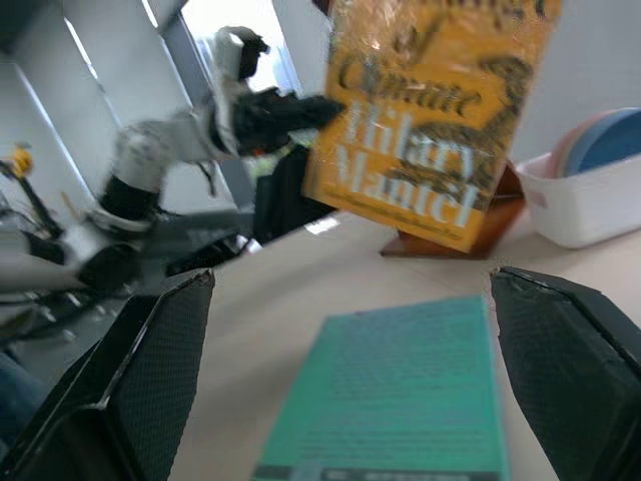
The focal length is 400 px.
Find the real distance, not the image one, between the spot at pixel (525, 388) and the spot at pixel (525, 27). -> Approx. 275 millimeters.
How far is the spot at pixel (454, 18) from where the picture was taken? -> Approx. 285 millimeters.
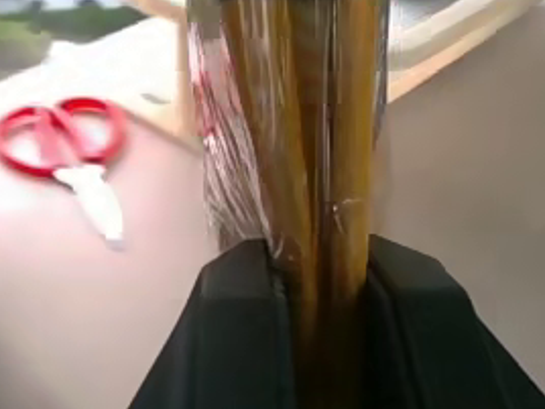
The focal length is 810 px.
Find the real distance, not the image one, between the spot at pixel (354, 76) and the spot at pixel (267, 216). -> Approx. 18 millimeters.
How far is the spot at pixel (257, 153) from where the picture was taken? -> Approx. 86 millimeters.
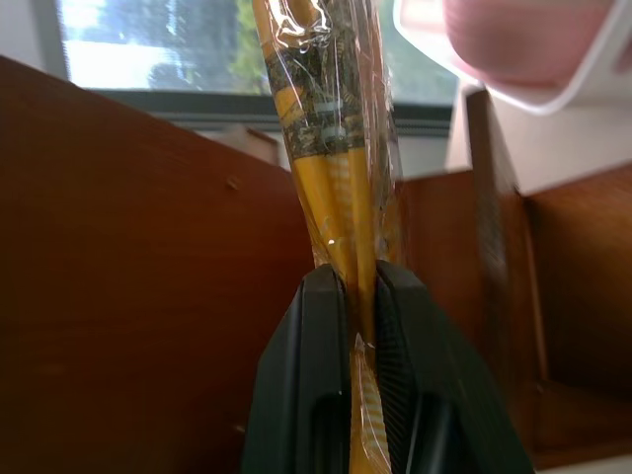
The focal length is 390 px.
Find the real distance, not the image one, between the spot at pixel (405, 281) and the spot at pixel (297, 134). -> Approx. 45 millimeters.
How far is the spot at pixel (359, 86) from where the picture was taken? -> Approx. 95 millimeters.
